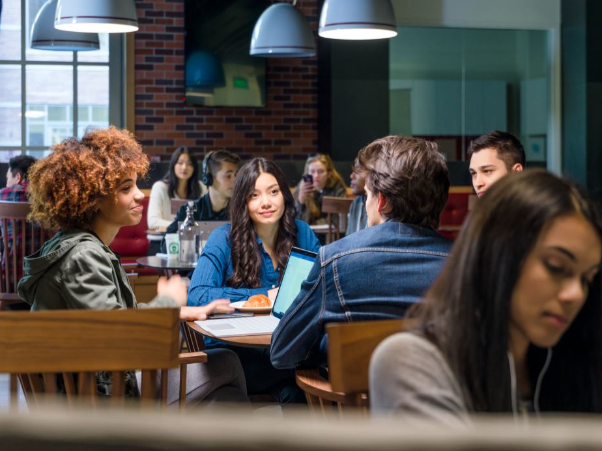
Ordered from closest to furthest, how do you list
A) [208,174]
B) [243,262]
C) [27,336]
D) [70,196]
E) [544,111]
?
[27,336]
[70,196]
[243,262]
[208,174]
[544,111]

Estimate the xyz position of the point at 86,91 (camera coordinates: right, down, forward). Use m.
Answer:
(-2.17, -1.36, 8.19)

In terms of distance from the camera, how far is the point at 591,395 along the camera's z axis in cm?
123

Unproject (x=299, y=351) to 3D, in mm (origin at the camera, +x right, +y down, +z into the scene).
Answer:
(-4, 330, 2100)

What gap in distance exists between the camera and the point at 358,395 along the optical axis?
1.46 m

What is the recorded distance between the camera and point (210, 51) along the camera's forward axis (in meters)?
7.93

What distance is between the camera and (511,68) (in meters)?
7.97

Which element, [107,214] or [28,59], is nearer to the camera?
[107,214]

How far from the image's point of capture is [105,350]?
57.3 inches

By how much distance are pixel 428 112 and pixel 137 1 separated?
120 inches

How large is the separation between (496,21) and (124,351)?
23.3 ft

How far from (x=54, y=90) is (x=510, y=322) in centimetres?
772

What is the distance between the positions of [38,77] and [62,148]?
6276mm

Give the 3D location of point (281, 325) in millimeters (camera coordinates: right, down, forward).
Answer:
(-50, 263, 2105)

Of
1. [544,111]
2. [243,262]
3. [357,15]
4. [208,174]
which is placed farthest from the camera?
[544,111]

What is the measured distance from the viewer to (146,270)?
6.84 metres

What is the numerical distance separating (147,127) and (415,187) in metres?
6.23

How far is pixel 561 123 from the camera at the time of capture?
7.66 metres

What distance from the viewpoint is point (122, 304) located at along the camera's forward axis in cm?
212

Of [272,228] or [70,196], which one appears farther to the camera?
[272,228]

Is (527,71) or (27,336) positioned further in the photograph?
(527,71)

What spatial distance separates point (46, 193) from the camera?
2.22 meters

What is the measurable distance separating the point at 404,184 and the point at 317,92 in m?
6.41
